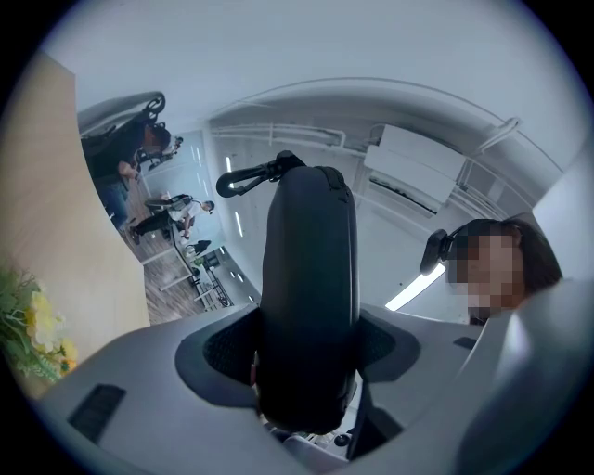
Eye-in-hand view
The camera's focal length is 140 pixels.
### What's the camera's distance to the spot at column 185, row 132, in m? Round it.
3.13 m

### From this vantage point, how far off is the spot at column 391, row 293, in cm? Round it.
243 cm

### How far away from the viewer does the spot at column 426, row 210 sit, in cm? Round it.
121 cm

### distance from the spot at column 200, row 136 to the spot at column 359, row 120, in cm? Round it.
487 cm

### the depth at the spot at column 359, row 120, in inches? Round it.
63 in

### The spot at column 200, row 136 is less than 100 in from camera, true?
No

